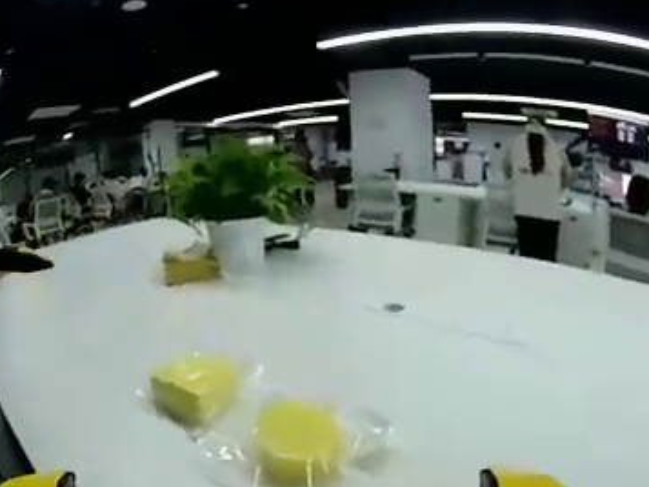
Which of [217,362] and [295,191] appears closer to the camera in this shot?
[217,362]

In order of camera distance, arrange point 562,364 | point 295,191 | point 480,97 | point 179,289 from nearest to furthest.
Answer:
point 562,364 → point 179,289 → point 295,191 → point 480,97

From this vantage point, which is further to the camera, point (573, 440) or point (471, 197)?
point (471, 197)

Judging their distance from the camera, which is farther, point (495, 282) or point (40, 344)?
point (495, 282)

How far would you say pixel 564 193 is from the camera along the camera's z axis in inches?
93.97

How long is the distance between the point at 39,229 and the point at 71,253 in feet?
13.160

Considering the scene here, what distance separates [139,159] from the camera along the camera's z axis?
17.251ft

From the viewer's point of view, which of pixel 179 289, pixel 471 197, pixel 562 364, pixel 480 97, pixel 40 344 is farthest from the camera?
pixel 480 97

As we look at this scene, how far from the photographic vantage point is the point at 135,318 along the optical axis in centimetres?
64.4

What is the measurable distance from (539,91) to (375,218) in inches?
168.28

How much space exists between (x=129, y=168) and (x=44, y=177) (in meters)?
1.383

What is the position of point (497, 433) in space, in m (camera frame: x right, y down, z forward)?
(0.188, 0.188, 0.338)

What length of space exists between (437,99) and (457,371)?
20.705 ft

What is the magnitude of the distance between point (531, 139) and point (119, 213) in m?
5.065

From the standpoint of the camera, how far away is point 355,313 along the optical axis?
0.656 metres

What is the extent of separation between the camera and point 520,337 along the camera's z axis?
55.3cm

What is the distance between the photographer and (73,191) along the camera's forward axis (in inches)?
186.56

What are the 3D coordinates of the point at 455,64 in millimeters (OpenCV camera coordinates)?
(2030, -2777, 5201)

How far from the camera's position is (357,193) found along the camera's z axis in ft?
12.285

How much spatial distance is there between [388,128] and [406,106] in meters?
0.452

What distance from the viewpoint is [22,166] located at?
4431 millimetres

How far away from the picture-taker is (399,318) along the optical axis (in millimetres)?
634

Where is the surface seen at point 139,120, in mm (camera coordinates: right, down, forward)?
(-2723, -1979, 5189)
